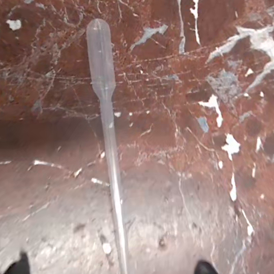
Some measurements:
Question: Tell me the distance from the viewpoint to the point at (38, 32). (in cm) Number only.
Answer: 15.6

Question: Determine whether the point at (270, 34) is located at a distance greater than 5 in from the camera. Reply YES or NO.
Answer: YES

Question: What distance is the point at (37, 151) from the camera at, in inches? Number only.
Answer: 6.6

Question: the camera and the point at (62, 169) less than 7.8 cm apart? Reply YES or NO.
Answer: NO

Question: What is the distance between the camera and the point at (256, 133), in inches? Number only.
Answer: 7.8

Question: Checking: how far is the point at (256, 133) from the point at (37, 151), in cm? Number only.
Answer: 11.8

